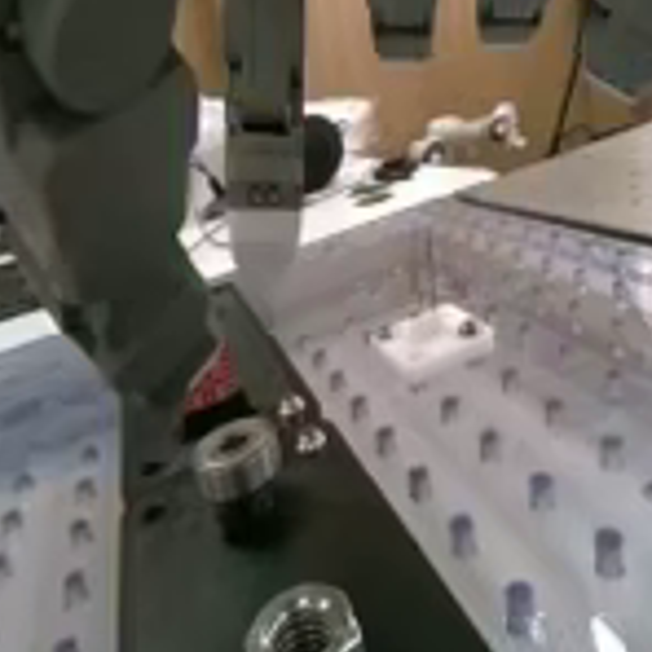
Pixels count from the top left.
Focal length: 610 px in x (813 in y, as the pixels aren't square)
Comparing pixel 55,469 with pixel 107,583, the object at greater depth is pixel 55,469.
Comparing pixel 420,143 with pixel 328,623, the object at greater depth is pixel 420,143.
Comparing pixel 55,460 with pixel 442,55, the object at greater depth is pixel 442,55.
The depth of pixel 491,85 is 2931 millimetres.
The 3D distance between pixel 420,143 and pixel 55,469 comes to 2524 millimetres.
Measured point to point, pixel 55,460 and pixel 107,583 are 89 millimetres apart.
